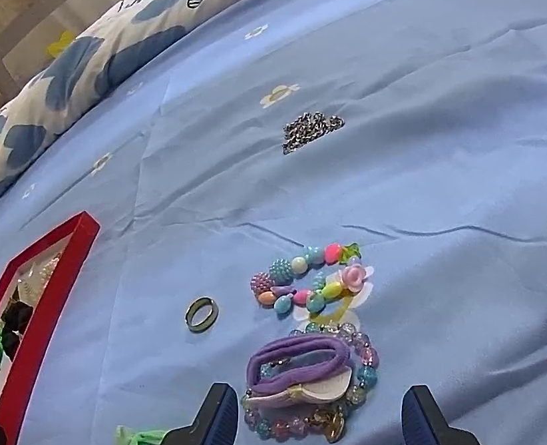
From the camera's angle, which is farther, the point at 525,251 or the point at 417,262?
the point at 417,262

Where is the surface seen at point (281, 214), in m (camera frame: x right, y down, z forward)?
(0.006, -0.006, 0.283)

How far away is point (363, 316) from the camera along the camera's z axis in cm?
18.3

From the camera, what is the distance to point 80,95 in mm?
947

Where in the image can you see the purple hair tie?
(301, 357)

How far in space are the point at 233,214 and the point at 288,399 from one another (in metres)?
0.178

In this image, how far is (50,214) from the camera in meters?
0.604

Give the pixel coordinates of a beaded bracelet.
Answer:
(361,364)

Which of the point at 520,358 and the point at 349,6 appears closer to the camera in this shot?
the point at 520,358

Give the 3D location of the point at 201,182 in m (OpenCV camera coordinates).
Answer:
(-0.068, -0.038, 0.384)

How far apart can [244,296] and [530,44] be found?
316mm

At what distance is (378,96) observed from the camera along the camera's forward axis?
1.098 ft

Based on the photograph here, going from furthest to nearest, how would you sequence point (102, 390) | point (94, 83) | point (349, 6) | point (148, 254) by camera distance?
point (94, 83), point (349, 6), point (148, 254), point (102, 390)

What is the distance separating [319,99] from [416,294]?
0.851 feet

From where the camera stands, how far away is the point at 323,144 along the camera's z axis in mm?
316

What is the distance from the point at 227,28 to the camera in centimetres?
80.0

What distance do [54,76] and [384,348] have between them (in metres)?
1.101

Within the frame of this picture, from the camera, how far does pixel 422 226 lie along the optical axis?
20.4cm

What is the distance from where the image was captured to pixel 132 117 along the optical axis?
26.95 inches
